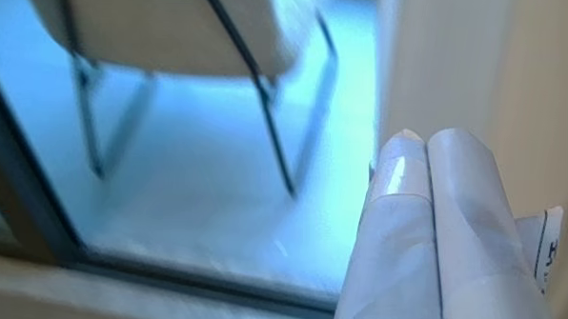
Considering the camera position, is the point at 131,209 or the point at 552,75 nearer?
the point at 552,75

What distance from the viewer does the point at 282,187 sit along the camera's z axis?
174.3cm

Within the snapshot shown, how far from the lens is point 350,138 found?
6.087 feet

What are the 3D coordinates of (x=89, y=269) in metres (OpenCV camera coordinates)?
(-0.471, 0.274, 1.584)

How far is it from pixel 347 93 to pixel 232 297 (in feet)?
2.668

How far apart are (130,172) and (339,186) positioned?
1.981ft

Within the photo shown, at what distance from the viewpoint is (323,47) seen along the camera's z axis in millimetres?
2146

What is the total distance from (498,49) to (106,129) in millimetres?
1646

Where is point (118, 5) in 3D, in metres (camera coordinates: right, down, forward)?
(-0.342, -0.326, 1.383)

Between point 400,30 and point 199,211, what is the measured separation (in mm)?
1256

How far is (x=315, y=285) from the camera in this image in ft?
4.962

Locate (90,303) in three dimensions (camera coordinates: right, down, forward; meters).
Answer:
(-0.450, 0.344, 1.516)

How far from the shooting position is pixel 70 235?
5.216 ft

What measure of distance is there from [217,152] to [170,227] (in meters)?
0.283

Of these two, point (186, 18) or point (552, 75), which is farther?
point (186, 18)

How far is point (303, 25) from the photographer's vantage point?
1661 mm

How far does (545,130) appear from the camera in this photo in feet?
1.502

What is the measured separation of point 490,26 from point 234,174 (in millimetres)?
1374

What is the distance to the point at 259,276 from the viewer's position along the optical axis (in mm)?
1549

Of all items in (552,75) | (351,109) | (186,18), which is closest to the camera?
(552,75)

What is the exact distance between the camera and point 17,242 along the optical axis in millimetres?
1570

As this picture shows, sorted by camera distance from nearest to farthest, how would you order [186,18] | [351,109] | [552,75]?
[552,75]
[186,18]
[351,109]
